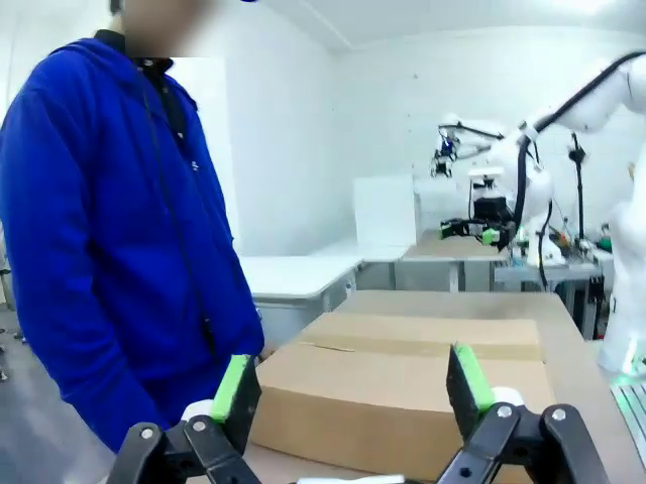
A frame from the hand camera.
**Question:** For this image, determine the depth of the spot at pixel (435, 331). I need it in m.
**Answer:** About 0.50 meters from the camera.

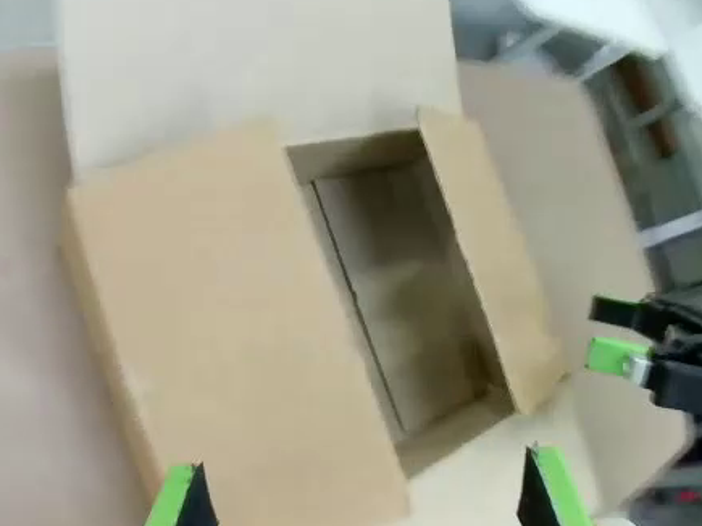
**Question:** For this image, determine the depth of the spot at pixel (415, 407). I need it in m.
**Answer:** About 0.53 meters from the camera.

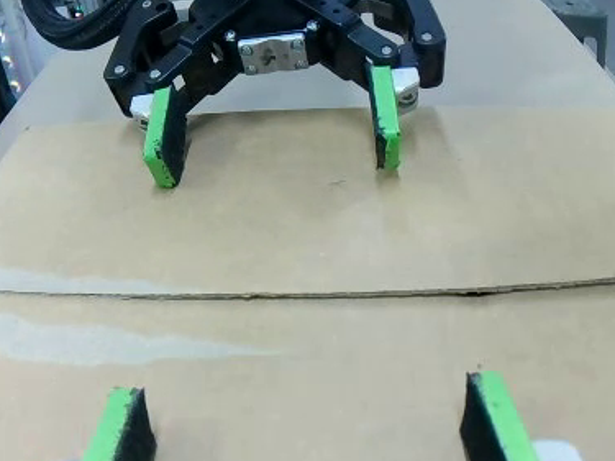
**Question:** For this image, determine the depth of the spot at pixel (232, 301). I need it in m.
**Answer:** About 0.19 meters from the camera.

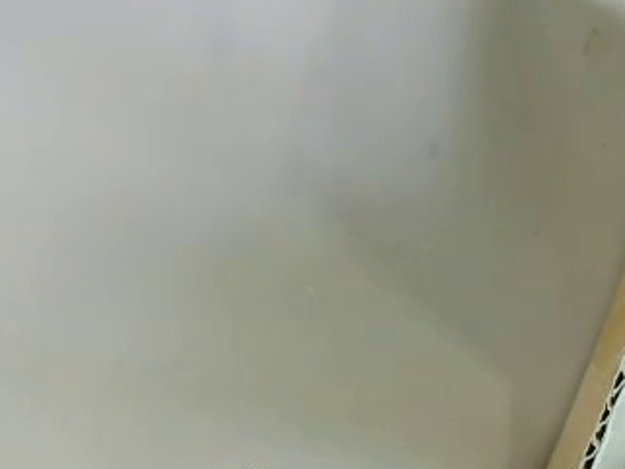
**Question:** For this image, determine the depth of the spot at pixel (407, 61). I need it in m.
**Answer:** About 0.27 meters from the camera.

